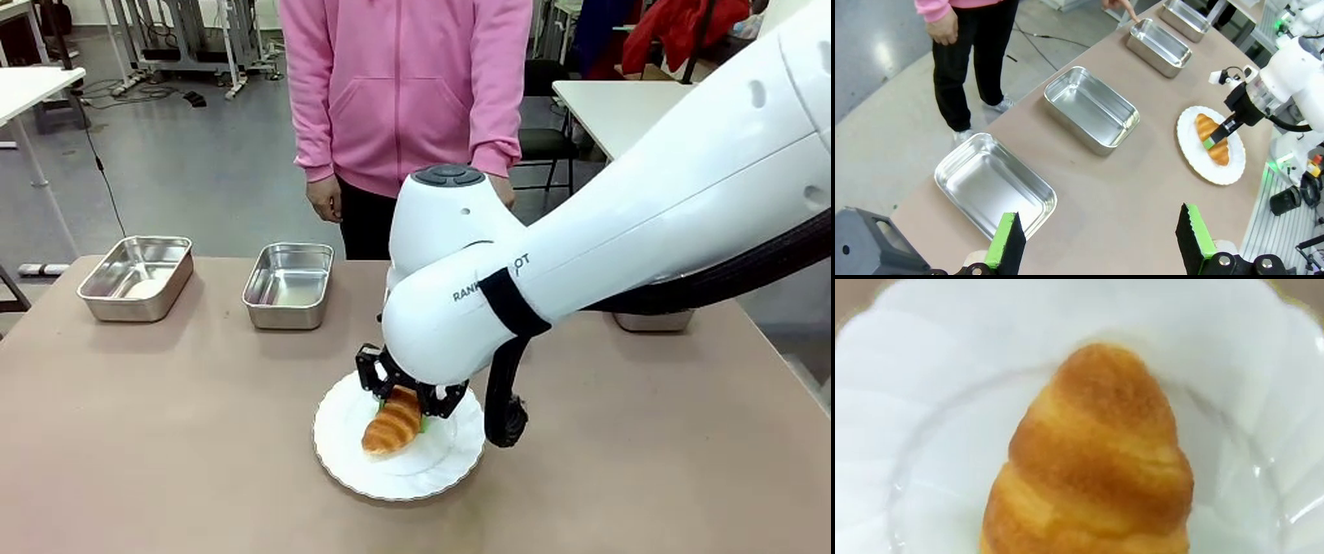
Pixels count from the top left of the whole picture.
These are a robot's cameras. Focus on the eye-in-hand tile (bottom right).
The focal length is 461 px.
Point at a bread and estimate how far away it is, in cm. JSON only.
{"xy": [1086, 522], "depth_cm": 11.2}
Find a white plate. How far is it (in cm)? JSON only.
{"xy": [880, 413], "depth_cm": 13.8}
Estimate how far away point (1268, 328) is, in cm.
10.9
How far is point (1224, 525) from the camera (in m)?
0.144
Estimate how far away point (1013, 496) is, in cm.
11.9
